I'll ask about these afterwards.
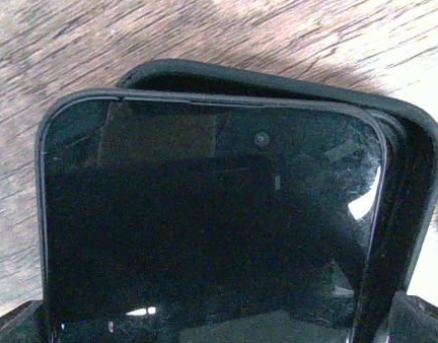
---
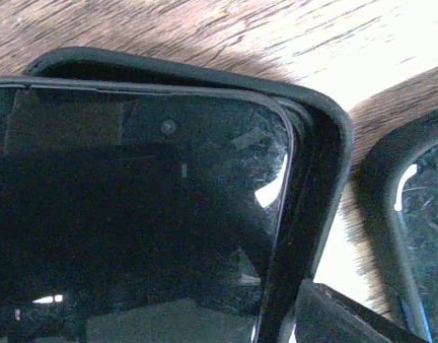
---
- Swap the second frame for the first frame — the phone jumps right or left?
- Right
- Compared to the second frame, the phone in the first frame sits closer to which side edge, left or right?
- Right
